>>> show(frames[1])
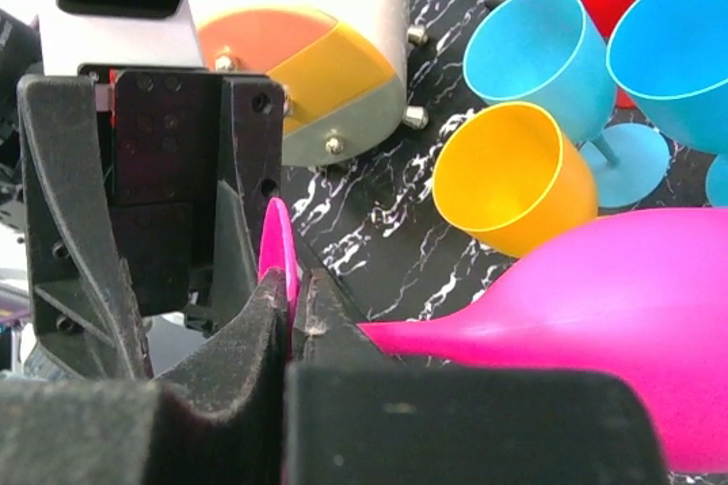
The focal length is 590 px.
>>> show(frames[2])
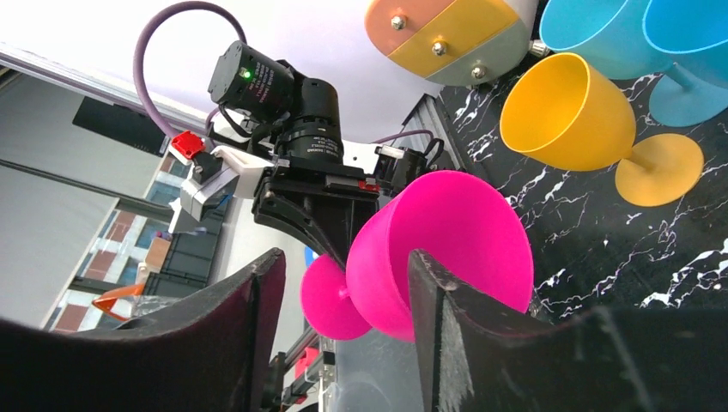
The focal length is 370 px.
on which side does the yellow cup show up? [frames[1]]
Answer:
right
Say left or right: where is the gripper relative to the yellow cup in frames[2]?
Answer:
left
